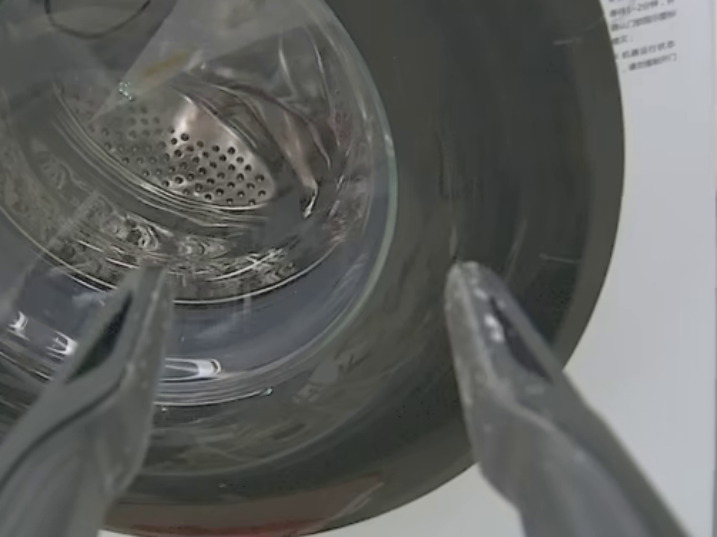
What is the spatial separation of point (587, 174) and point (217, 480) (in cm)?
29.3

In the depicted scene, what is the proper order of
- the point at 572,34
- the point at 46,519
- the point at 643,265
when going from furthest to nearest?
1. the point at 643,265
2. the point at 572,34
3. the point at 46,519

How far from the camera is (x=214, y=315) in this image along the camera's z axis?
460 mm

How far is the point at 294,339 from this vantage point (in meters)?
0.437

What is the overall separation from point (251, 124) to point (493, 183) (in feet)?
0.492

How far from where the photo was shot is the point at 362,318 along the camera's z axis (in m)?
0.412

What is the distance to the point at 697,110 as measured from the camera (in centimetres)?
35.5

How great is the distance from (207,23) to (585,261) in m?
0.226

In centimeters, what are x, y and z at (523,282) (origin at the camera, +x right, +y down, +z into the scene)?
(8.0, 0.7, 35.3)

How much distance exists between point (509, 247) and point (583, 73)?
0.090 m

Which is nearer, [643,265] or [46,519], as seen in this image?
[46,519]

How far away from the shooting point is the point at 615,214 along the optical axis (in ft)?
1.064

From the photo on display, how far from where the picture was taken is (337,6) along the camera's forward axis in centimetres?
30.9

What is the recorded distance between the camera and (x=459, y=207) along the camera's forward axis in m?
0.351

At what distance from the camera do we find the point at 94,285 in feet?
1.509

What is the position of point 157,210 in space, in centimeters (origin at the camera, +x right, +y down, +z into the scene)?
(-12.8, -3.7, 43.6)

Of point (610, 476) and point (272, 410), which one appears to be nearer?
point (610, 476)

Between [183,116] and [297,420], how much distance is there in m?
0.196

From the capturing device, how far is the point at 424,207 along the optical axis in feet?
1.179

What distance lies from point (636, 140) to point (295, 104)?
17.9 cm

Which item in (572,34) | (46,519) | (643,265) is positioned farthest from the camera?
(643,265)

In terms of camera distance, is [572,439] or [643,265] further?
[643,265]

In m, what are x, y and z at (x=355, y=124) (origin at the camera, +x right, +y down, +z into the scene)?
(-0.003, -0.076, 0.368)
